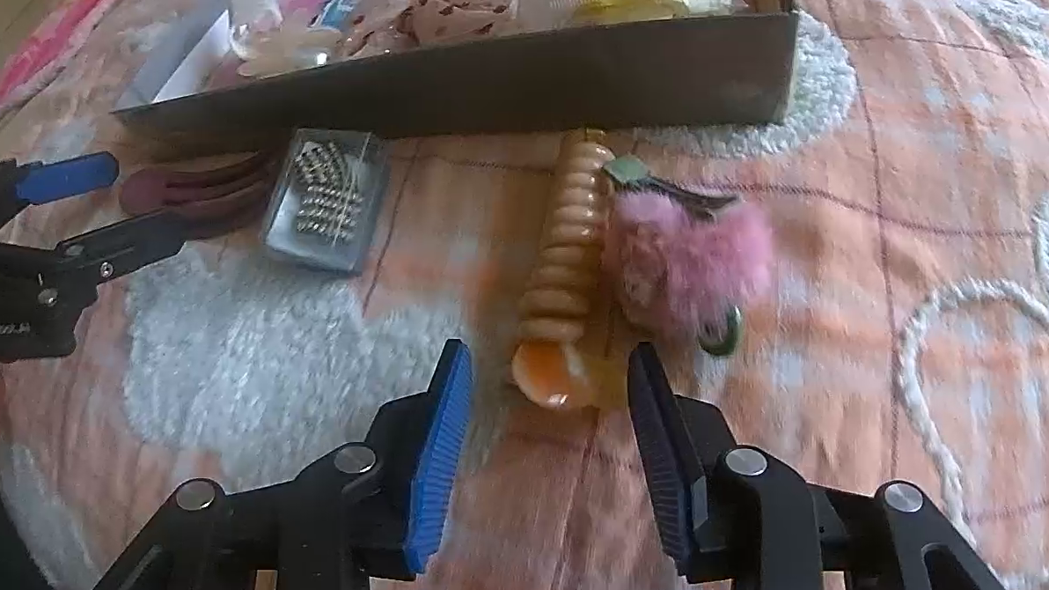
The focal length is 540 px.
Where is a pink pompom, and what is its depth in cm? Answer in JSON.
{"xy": [678, 268], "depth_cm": 11.3}
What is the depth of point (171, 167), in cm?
22.4
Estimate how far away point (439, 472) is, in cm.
8.5
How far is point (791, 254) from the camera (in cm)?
13.3
